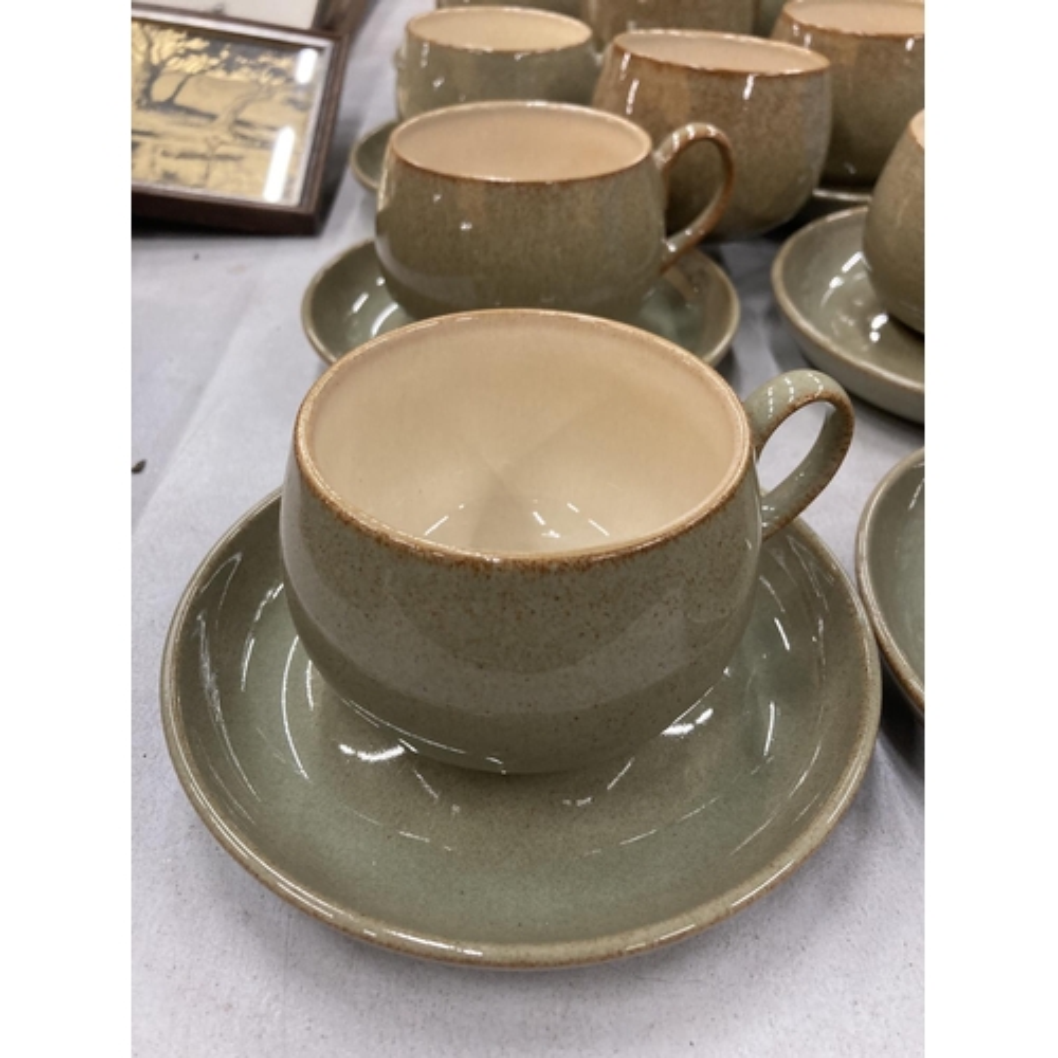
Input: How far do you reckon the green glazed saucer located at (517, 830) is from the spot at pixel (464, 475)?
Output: 4.6 inches
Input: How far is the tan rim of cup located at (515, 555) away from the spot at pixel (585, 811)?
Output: 2.6 inches
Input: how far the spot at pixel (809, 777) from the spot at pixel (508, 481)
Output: 5.0 inches
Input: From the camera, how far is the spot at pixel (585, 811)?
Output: 13.2 inches
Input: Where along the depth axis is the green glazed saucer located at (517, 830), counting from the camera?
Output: 13.0 inches
